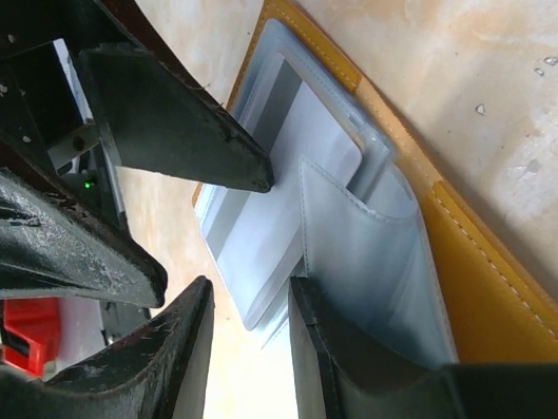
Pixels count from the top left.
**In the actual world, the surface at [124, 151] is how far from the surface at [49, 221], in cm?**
Estimated: 7.2cm.

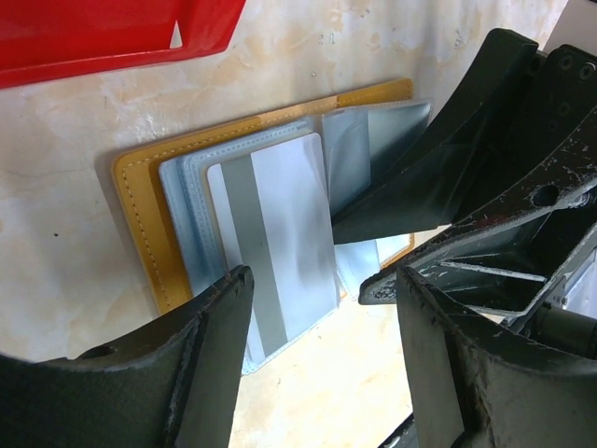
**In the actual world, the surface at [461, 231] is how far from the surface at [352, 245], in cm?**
Estimated: 6.2cm.

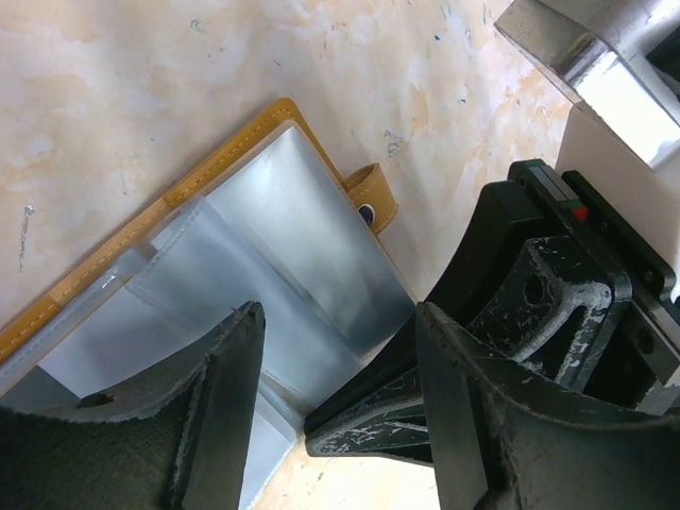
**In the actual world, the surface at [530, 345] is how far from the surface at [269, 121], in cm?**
Estimated: 11.5cm.

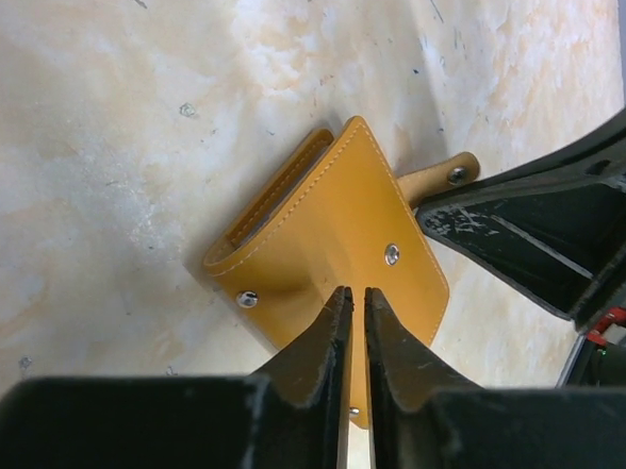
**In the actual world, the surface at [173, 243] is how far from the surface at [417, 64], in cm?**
Estimated: 14.7cm.

